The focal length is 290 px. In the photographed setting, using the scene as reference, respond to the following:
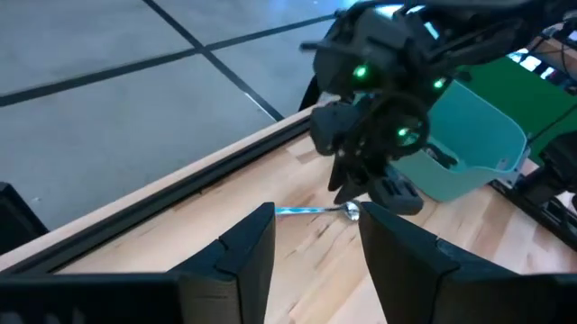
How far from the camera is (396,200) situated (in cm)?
28.3

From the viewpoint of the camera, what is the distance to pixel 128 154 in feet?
4.499

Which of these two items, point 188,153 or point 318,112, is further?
point 188,153

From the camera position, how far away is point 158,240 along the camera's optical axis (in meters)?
0.341

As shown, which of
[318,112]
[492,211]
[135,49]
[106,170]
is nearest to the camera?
[318,112]

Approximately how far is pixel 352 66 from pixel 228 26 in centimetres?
236.7

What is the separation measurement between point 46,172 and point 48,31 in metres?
1.066

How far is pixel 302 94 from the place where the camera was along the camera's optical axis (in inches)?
79.07

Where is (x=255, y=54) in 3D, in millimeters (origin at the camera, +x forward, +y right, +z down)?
(2163, -266, -822)

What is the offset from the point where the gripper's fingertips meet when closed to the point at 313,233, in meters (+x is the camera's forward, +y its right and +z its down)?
(0.293, 0.020, 0.076)

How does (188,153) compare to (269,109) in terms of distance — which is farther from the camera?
(269,109)

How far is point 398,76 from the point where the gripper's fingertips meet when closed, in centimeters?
19.4

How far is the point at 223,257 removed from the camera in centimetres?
6.5

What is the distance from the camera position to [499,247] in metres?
0.479

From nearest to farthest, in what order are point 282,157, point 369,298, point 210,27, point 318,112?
point 318,112 → point 369,298 → point 282,157 → point 210,27

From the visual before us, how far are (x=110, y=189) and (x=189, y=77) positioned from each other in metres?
0.874

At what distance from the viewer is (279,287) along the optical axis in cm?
34.5

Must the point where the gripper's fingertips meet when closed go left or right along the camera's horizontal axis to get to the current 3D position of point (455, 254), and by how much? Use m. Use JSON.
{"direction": "right", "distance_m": 0.028}

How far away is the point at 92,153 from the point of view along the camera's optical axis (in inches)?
52.30

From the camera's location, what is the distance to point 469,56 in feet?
0.766

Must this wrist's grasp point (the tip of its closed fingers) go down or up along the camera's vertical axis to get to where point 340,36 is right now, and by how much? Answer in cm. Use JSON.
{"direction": "up", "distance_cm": 13.3}

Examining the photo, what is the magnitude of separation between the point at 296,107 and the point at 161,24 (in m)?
1.175

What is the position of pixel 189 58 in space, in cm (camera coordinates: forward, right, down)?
(193.3, -67.6, -71.2)

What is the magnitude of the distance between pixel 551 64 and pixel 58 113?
8.003ft

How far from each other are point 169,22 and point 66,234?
2.247 metres

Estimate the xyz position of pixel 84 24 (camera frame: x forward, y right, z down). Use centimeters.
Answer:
(186.3, -133.6, -90.6)

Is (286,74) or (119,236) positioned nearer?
(119,236)
